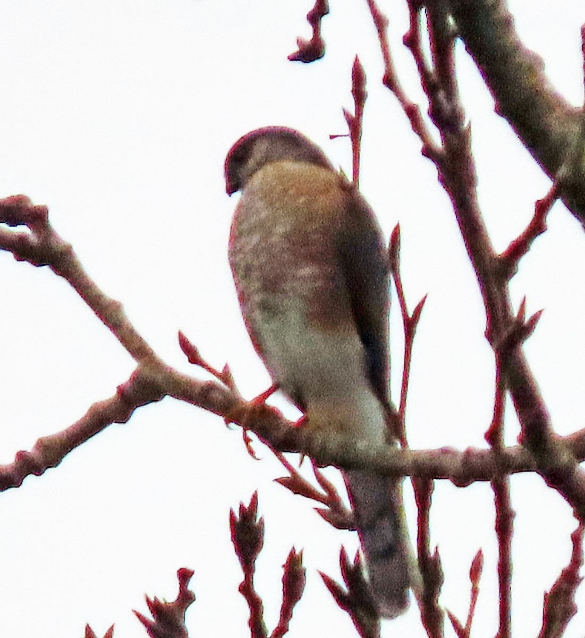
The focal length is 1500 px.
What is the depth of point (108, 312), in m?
0.758
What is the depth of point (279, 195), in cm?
100.4
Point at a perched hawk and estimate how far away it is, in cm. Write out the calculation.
Location: (320, 318)
Endpoints: (271, 127), (400, 609)
Span in pixels = sqrt((400 - 271)^2 + (609 - 127)^2) = 499 px
Physical span ≈ 32.7 cm
Distance from the camera = focal length * physical span / span in pixels = 1500 * 32.7 / 499 = 98.3 cm
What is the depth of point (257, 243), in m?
0.986
